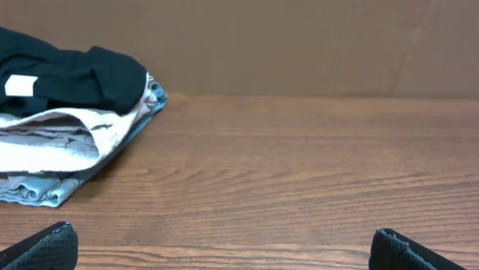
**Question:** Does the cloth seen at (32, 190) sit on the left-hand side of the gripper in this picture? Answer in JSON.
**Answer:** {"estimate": true}

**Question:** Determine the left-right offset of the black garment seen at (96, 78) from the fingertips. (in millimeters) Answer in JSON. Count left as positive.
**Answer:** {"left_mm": 162}

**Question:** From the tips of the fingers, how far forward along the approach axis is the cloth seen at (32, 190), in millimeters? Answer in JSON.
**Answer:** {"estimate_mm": 194}

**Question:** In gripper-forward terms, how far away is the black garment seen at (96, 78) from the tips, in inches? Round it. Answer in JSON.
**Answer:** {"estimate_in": 12}

